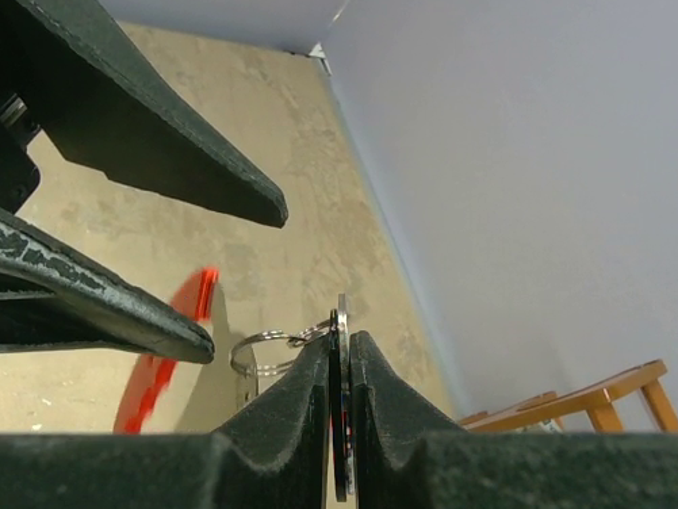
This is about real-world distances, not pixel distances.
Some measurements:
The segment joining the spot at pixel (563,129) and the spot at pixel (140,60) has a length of 23 inches.
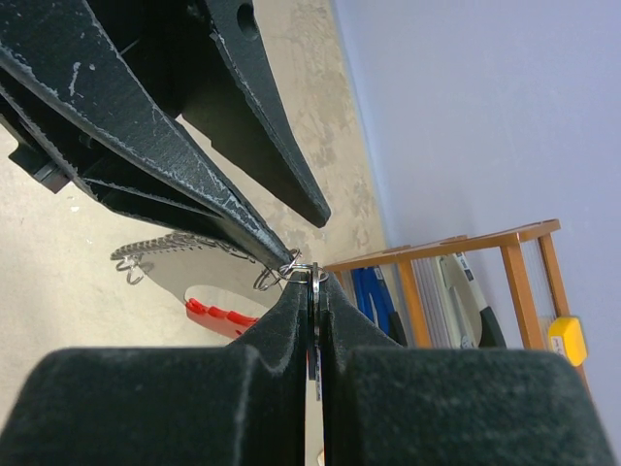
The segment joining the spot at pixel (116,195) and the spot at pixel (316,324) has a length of 4 inches.
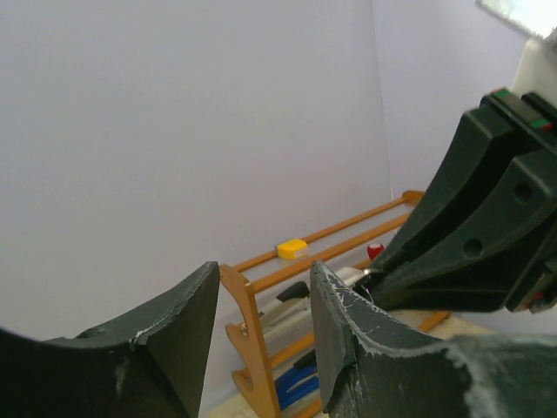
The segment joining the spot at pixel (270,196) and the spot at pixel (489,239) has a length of 24 inches.
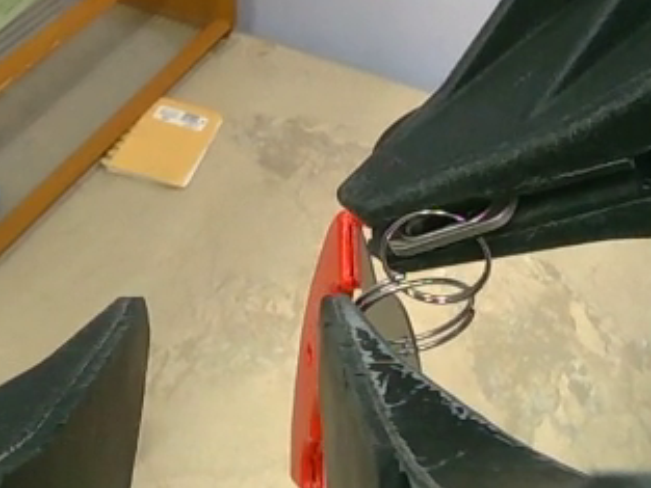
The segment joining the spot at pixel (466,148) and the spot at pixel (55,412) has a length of 3 inches.
